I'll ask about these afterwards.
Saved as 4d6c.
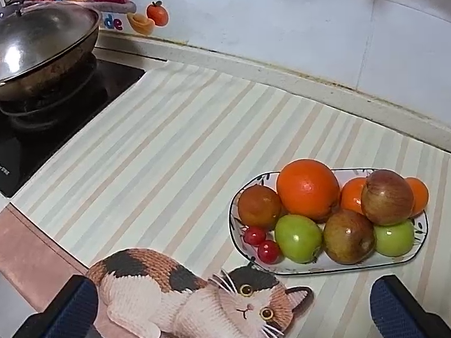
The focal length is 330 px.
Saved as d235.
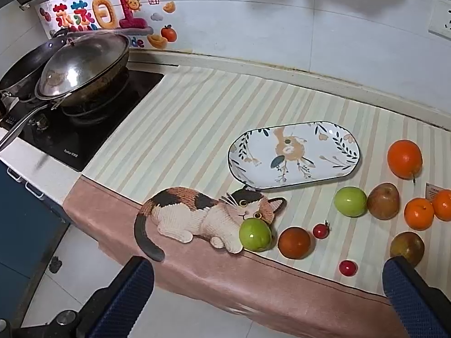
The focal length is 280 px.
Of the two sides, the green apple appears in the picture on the right.
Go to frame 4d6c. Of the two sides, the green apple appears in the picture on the right.
